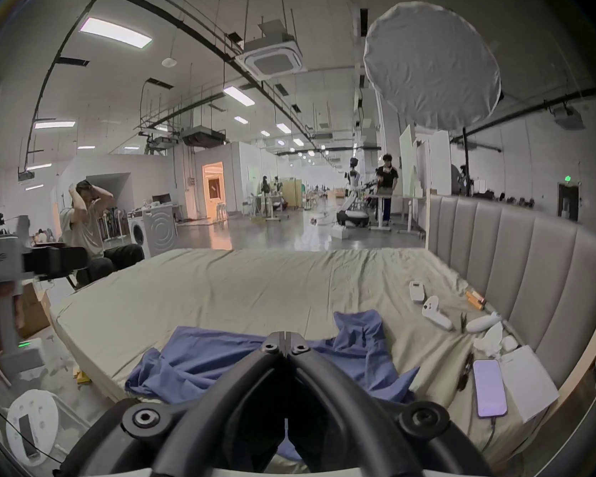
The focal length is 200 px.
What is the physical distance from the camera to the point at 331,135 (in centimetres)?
679.9

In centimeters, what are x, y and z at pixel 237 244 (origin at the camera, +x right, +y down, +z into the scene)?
(-111.5, 10.1, 361.9)

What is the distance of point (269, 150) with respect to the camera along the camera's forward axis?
24.236 ft

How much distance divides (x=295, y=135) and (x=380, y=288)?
296.12 inches

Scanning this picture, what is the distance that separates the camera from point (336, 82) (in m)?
5.23

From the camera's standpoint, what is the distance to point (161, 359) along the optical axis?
0.37 meters

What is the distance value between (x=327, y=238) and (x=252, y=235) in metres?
1.61

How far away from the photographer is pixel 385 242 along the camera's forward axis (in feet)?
9.89

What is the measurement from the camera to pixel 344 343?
44.2 centimetres

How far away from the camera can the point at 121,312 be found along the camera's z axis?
1.813 ft

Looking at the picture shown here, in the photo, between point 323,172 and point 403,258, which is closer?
point 403,258

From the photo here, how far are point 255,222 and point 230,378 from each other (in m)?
5.71

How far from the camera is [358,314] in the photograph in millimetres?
559

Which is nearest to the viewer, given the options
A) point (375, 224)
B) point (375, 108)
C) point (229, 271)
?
point (229, 271)

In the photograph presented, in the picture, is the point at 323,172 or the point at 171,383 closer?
the point at 171,383

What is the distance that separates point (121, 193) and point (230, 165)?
4.11m

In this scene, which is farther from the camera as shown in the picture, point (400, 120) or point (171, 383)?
point (400, 120)

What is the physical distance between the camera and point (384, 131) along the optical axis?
195.94 inches

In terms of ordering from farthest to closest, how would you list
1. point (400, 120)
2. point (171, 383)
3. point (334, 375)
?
point (400, 120), point (171, 383), point (334, 375)

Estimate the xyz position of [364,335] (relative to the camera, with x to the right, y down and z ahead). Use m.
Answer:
(0.173, 0.244, 0.460)

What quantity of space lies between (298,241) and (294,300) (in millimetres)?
2832

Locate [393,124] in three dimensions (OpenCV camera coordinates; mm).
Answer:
(2769, -3268, 4854)

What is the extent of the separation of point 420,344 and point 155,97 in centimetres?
760.3
